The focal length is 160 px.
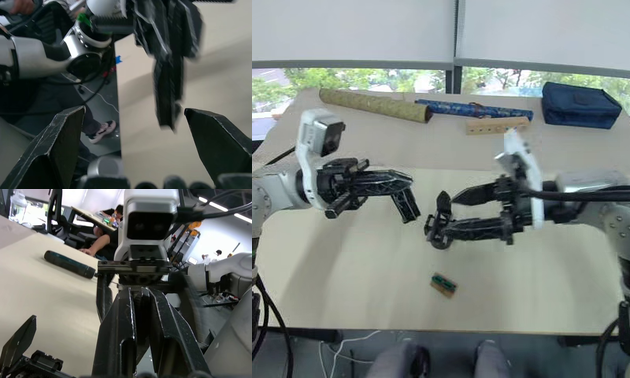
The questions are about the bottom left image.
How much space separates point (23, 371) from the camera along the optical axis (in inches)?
6.18

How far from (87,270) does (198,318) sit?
1.467 ft

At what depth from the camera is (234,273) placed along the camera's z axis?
280 mm

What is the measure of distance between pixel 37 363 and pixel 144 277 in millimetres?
146

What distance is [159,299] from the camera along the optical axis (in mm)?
76

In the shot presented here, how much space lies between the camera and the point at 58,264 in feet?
1.631

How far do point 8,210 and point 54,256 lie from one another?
75.6 centimetres

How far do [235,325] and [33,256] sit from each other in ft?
1.764

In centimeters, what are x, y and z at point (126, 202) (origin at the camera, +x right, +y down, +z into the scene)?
(0.1, -6.5, 12.7)

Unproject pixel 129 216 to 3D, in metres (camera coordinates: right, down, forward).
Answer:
(0.003, -0.054, 0.129)

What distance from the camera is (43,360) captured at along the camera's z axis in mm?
169

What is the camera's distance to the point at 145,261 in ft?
0.491

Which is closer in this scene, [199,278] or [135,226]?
[135,226]

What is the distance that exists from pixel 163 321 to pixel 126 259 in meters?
0.119

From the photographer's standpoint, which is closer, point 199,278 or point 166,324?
point 166,324

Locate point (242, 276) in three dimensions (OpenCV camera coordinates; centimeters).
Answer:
(20.5, -0.9, 26.9)

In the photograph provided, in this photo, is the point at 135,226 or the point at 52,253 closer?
the point at 135,226

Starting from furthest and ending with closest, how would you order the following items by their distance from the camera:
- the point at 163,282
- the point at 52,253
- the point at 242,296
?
the point at 52,253 → the point at 242,296 → the point at 163,282

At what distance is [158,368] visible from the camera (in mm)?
65

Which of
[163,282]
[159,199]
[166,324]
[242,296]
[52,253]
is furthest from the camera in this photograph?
[52,253]

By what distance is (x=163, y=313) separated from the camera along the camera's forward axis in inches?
2.63

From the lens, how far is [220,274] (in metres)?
0.298
